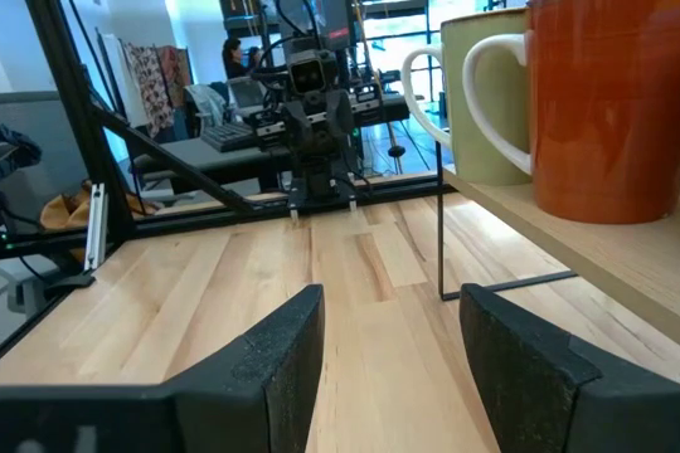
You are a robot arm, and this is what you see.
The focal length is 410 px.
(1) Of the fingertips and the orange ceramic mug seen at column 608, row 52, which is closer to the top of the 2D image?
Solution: the orange ceramic mug seen at column 608, row 52
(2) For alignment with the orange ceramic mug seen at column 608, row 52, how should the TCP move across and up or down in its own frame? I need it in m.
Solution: 0.104 meters to the right; 0.067 meters up
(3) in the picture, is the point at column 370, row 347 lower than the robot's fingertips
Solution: yes
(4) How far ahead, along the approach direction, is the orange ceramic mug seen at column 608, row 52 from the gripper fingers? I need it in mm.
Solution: 106 millimeters
